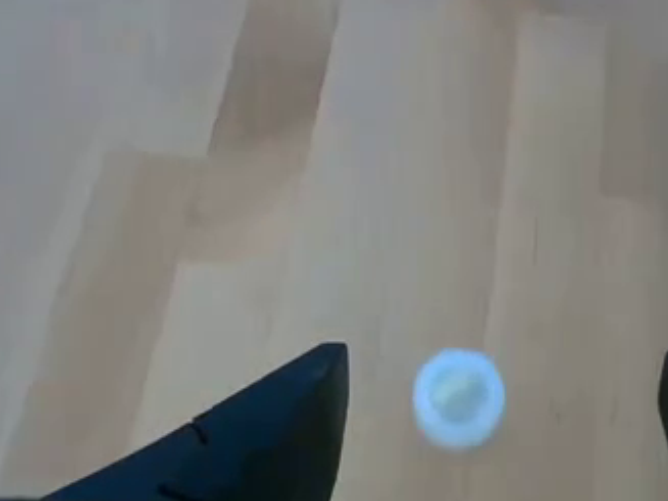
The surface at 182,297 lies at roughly 308 mm from the camera.
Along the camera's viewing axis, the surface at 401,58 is 336 mm out.
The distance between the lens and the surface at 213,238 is 316 mm.
